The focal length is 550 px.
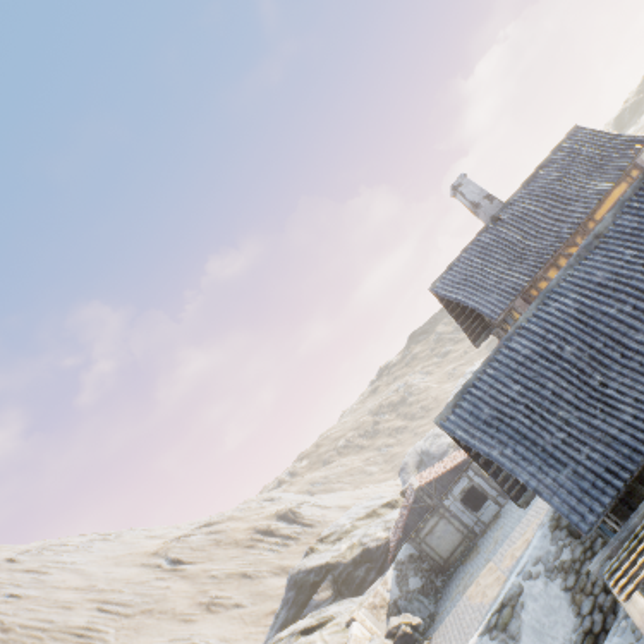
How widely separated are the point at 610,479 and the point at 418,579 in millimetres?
23954

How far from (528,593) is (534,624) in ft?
1.95

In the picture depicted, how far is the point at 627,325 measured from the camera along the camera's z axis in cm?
1025

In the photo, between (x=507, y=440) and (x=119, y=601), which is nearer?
(x=507, y=440)

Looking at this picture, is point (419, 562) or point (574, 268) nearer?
point (574, 268)

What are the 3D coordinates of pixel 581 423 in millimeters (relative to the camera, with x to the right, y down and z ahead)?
(4875, 1896, 9607)

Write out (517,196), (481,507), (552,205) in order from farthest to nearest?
(481,507)
(517,196)
(552,205)

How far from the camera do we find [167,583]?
232ft

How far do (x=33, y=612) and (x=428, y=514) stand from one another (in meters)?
60.2

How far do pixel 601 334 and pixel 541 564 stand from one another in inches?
206

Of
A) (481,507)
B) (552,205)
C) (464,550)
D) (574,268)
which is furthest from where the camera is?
(481,507)

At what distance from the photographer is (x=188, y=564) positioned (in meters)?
74.4

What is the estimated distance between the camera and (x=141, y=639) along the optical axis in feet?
198

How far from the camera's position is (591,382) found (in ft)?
32.8

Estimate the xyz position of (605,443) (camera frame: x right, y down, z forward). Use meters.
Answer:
(5.02, 2.15, 9.00)

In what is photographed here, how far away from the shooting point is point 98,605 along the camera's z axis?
6898 centimetres

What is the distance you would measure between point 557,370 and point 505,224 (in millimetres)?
13092

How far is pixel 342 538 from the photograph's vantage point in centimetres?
4557

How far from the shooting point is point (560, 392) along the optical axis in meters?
10.2

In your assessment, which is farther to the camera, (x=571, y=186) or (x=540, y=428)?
(x=571, y=186)

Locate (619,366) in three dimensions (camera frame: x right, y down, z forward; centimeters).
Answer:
(579, 87, 987)

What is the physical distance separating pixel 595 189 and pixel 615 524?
15.4 meters

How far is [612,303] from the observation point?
1069 cm
